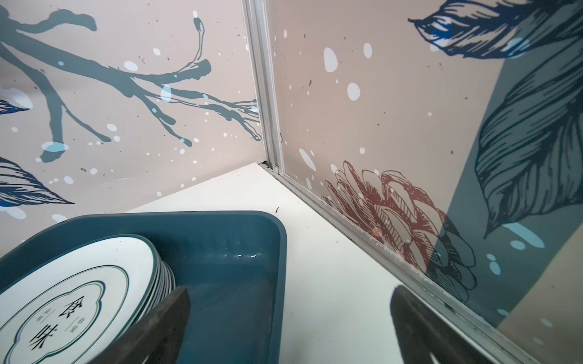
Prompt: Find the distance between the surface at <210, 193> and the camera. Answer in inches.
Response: The surface at <210, 193> sits about 18.0 in away.

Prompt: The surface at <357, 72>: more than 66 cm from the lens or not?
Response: nope

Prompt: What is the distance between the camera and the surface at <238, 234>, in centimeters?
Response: It's about 29.1 cm away.

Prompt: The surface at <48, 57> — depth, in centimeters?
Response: It's about 31.8 cm away.

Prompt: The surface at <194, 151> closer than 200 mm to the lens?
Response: nope

